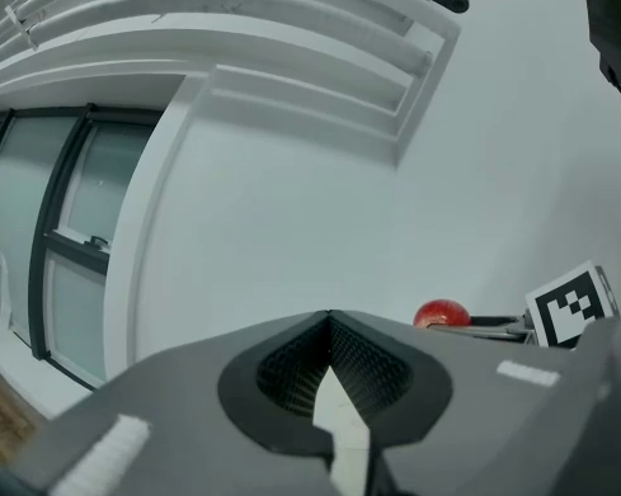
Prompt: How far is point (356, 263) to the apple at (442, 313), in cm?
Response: Around 50.4 centimeters

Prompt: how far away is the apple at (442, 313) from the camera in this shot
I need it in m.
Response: Around 0.194 meters

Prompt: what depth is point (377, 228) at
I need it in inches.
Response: Around 28.4 inches

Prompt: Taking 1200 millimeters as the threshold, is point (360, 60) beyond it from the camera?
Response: No

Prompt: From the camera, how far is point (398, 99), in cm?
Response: Around 73.5 centimeters

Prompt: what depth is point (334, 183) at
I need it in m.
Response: Around 0.696 meters

